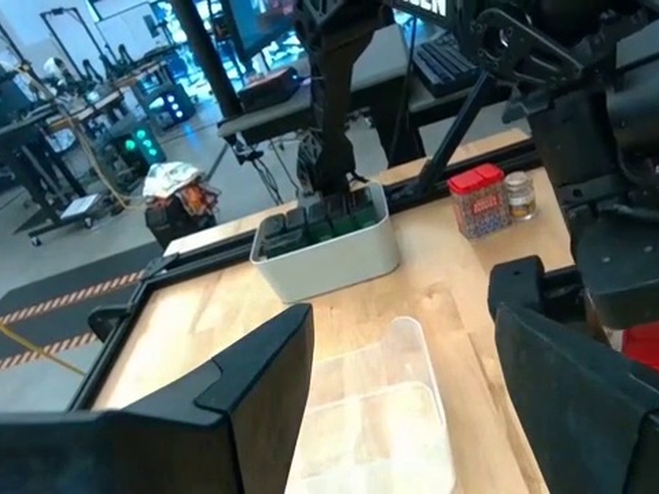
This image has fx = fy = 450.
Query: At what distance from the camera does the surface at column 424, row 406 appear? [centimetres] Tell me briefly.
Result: Looking through the camera, the surface at column 424, row 406 is about 41.5 centimetres away.
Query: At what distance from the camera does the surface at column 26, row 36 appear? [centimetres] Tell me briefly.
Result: Looking through the camera, the surface at column 26, row 36 is about 434.5 centimetres away.
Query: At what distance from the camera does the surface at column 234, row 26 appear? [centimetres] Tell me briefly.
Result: Looking through the camera, the surface at column 234, row 26 is about 86.8 centimetres away.
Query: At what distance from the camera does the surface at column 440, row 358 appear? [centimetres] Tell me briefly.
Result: Looking through the camera, the surface at column 440, row 358 is about 45.5 centimetres away.
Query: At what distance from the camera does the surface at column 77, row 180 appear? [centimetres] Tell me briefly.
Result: Looking through the camera, the surface at column 77, row 180 is about 461.6 centimetres away.
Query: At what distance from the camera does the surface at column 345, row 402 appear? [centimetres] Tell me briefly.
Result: Looking through the camera, the surface at column 345, row 402 is about 45.5 centimetres away.
